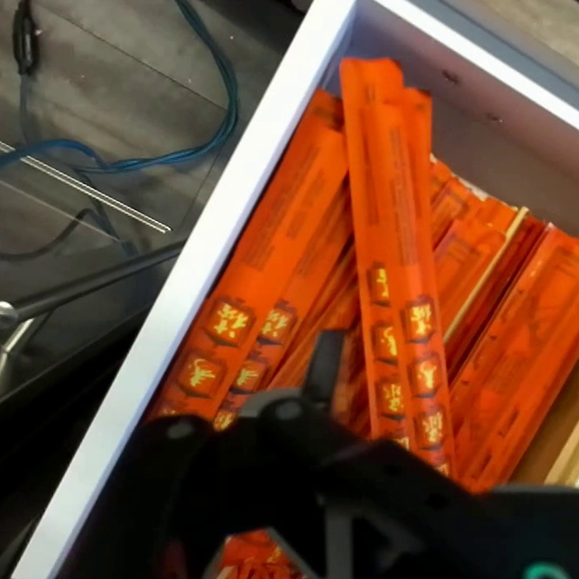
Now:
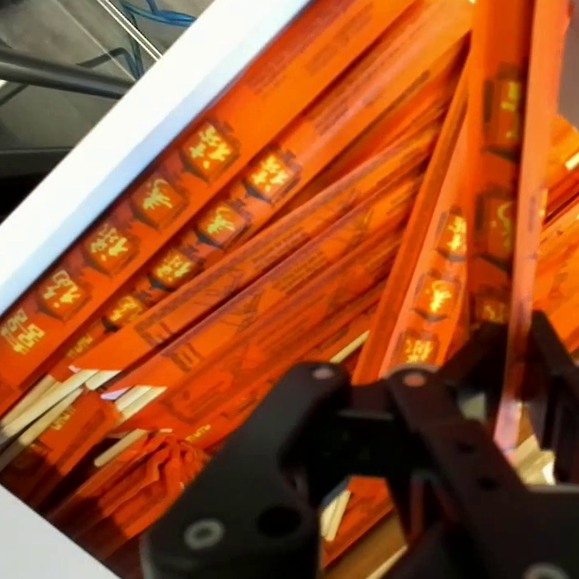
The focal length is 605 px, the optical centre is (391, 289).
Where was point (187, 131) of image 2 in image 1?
[206, 313]
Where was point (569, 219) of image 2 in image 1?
[525, 278]
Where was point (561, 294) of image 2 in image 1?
[539, 340]
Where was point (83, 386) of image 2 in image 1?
hidden
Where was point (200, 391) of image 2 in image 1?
hidden
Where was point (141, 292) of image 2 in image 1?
hidden
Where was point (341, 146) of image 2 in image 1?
[327, 282]
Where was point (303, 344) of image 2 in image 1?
hidden
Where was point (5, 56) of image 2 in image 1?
[37, 296]
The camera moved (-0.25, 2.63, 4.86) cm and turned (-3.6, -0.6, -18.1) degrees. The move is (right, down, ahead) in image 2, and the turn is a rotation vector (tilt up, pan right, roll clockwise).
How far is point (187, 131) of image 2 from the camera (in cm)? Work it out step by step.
In image 1: (206, 313)
Lens distortion: small
Without the rotation = (206, 313) rotated by (3.6, 0.6, 18.1) degrees = (220, 218)
Disparity in y = 218 - 131 = 87 px
Pixels from centre = 218 - 289 = -71 px
Depth = (focal length × move down - pixels from centre × move ahead) / disparity = (605 × 2.63 - (-71) × 4.86) / 87 = (1591.15 - (-345.06)) / 87 = 1936.21 / 87 = 22.3 cm
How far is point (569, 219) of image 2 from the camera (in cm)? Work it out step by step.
In image 1: (525, 278)
Lens distortion: small
Without the rotation = (525, 278) rotated by (3.6, 0.6, 18.1) degrees = (534, 284)
Disparity in y = 284 - 219 = 65 px
Pixels from centre = 284 - 289 = -5 px
Depth = (focal length × move down - pixels from centre × move ahead) / disparity = (605 × 2.63 - (-5) × 4.86) / 65 = (1591.15 - (-24.3)) / 65 = 1615.45 / 65 = 24.9 cm
